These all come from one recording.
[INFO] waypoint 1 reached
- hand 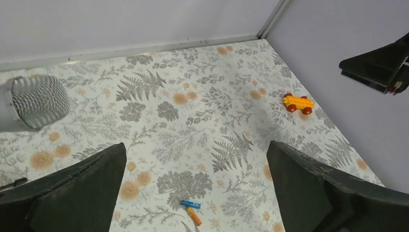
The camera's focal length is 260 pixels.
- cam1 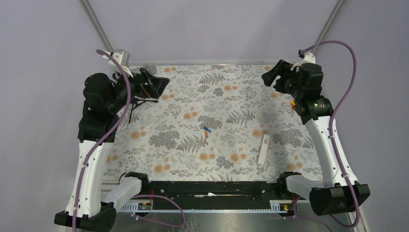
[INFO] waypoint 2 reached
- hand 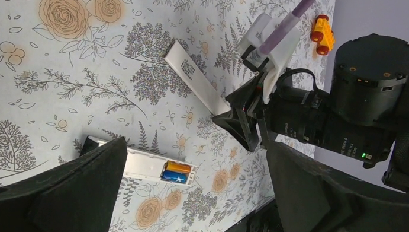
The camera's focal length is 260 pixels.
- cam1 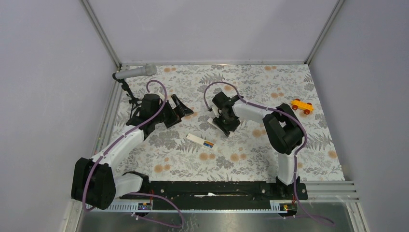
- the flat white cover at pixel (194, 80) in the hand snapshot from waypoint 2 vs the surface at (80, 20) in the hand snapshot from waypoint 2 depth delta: 4.8 inches
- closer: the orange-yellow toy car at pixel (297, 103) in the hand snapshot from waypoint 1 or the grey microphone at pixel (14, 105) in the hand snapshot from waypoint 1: The grey microphone
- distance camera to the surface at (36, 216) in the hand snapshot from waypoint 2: 2.7 inches
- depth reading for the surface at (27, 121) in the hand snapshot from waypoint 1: 8.0 inches
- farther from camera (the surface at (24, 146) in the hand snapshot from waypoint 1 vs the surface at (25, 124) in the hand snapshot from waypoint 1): The surface at (24, 146) in the hand snapshot from waypoint 1
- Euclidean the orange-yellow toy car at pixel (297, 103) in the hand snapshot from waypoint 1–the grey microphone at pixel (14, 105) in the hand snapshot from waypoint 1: 31.2 inches
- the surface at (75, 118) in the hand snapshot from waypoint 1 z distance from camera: 22.5 inches
